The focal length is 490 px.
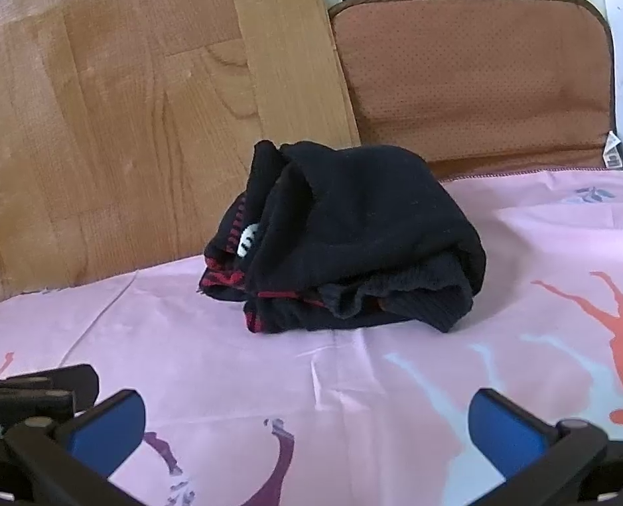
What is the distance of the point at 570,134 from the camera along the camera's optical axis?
20.95 inches

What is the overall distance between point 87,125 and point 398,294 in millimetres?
382

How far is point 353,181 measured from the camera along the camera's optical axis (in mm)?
383

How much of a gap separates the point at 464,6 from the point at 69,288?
0.551m

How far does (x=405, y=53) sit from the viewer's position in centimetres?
48.1

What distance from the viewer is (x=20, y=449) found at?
0.228ft

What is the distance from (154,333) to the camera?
0.384m

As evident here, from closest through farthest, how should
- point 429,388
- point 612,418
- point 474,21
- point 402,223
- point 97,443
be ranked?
point 97,443, point 612,418, point 429,388, point 402,223, point 474,21

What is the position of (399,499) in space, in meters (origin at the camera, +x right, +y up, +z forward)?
(0.040, -0.109, 0.198)

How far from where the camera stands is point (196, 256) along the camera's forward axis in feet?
1.730

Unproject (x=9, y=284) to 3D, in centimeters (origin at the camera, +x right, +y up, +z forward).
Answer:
(-38.5, -3.5, 54.6)

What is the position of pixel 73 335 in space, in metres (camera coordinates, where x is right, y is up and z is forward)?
(-0.216, -0.073, 0.409)

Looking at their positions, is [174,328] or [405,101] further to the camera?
[405,101]

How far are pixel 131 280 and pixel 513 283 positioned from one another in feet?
1.265

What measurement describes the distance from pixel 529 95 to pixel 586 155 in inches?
4.42

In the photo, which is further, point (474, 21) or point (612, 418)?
point (474, 21)

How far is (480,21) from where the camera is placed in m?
0.475

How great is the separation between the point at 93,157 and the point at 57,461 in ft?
1.627

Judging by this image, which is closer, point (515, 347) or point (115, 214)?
point (515, 347)

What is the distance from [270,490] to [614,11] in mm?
627

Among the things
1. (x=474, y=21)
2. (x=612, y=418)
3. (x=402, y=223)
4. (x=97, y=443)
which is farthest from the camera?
(x=474, y=21)

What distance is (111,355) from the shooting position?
36.1 centimetres

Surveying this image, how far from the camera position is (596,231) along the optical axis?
36.2 cm
